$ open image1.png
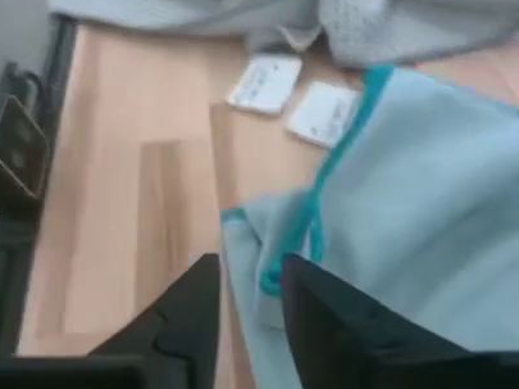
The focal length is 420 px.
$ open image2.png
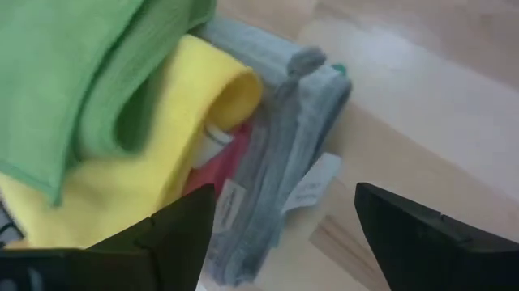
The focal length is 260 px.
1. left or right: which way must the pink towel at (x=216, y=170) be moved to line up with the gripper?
right
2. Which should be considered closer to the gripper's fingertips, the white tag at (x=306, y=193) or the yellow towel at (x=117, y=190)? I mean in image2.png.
white tag
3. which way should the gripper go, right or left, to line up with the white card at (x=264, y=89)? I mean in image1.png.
right
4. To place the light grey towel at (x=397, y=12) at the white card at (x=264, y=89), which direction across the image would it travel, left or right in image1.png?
left
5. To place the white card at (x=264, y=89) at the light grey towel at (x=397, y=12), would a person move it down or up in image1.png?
up
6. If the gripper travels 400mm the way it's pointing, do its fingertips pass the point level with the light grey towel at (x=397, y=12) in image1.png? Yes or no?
yes
